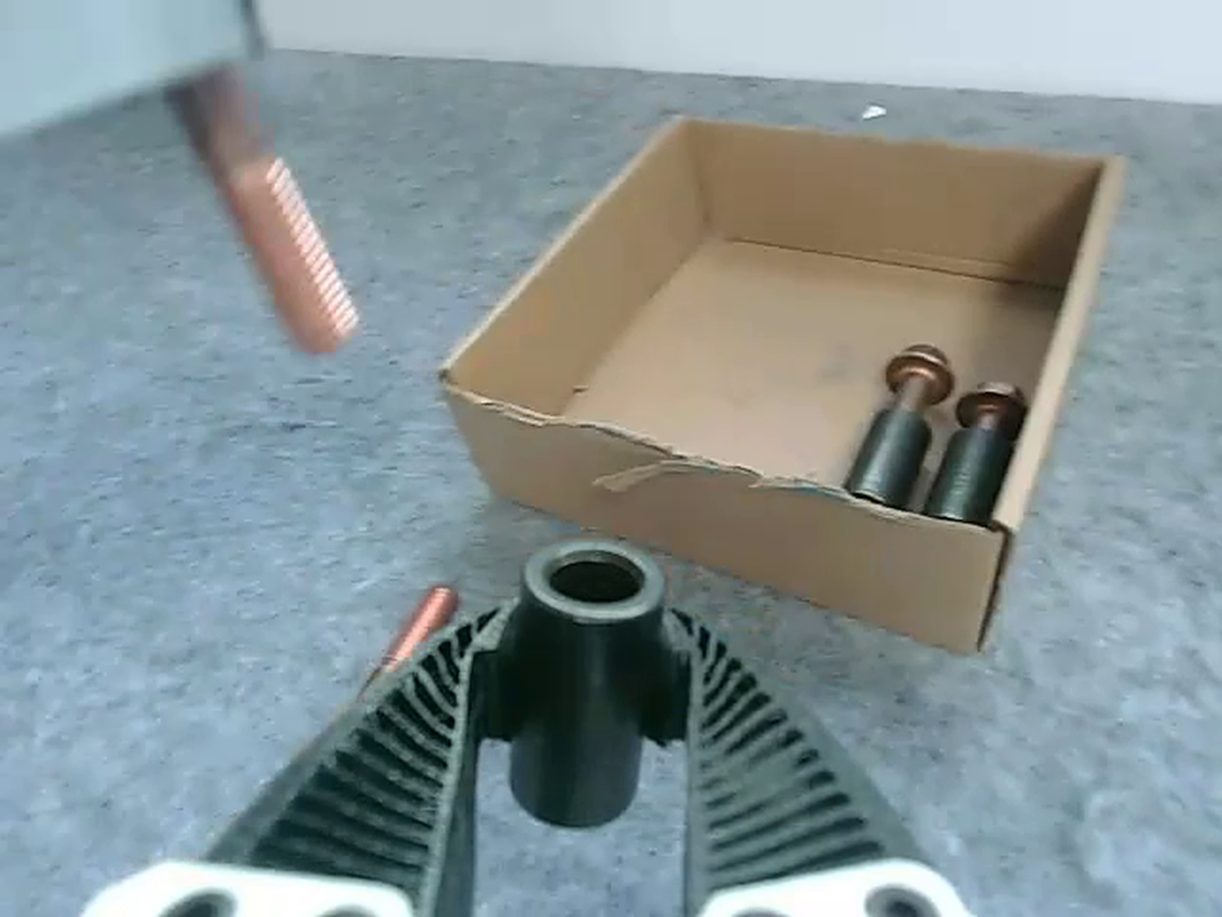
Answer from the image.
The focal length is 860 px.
[request] Would a 3 cm slot accommodate the copper bolt at [919, 371] widthwise? Yes or no?
[reply] Yes
[request] Range to the cardboard box? Roughly is fine. Answer in a sentence.
[reply] The depth at the cardboard box is 30 cm.
